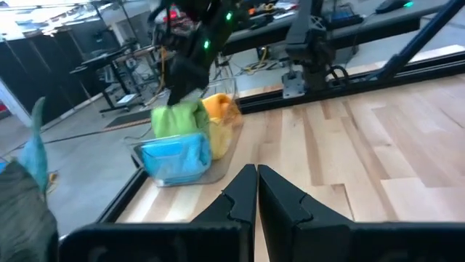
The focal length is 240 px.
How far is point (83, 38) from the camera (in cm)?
417.6
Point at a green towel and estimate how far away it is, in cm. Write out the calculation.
Pixel: (179, 119)
Edge pixels: (151, 119), (208, 118)
Span in pixels = sqrt((208 - 151)^2 + (119 - 118)^2) = 57 px
Physical span: about 10.0 cm
Depth = focal length * physical span / span in pixels = 240 * 10.0 / 57 = 42.1 cm
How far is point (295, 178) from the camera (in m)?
0.36
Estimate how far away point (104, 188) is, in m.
2.11
